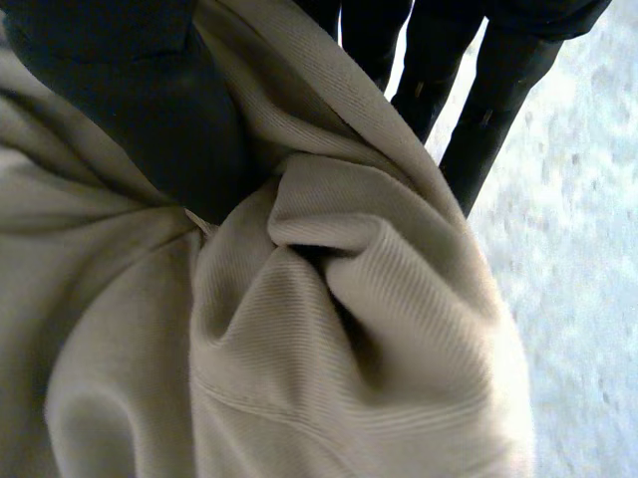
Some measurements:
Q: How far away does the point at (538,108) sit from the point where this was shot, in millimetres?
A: 636mm
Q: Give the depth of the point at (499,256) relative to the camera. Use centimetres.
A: 55.4cm
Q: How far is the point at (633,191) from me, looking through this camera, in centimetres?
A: 63.7cm
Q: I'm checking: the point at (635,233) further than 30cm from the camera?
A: Yep
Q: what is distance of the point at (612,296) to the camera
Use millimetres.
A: 579mm
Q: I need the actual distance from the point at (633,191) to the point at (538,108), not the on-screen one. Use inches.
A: 8.2in
